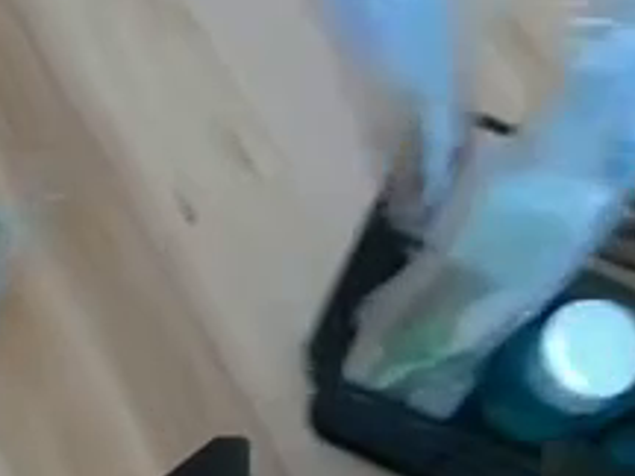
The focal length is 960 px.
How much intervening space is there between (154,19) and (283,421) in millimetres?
157

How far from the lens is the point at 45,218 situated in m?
0.334

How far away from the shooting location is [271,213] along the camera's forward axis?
332 mm

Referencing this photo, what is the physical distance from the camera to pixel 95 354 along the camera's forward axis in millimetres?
317

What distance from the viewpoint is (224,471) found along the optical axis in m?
0.093

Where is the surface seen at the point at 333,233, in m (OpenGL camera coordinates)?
(0.005, 0.001, -0.329)

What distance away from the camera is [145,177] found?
13.31 inches

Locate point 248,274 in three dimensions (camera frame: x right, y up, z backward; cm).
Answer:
(-2.4, -1.3, -32.5)

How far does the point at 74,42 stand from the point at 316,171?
103mm

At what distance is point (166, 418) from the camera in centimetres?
30.9

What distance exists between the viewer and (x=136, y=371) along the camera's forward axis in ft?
1.033

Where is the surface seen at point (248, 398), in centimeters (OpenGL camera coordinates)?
(-2.3, -5.3, -31.1)

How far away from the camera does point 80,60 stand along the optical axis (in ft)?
1.161

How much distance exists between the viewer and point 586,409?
0.724 ft
